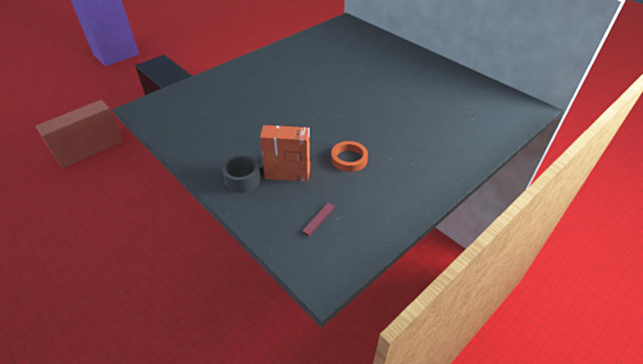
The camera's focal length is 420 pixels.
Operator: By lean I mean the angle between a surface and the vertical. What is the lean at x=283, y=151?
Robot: 0 degrees
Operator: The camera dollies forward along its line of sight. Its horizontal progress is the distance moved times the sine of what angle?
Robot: 44 degrees
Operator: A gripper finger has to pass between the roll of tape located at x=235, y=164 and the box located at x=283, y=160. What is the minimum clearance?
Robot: 1.2 cm
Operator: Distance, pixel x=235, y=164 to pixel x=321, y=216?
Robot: 28.3 cm
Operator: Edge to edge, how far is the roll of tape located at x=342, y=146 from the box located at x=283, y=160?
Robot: 6.7 cm
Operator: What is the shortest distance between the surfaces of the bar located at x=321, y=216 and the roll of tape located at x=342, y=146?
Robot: 13.1 cm
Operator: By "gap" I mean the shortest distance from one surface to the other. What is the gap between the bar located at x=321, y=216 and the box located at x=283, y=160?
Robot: 9.8 cm
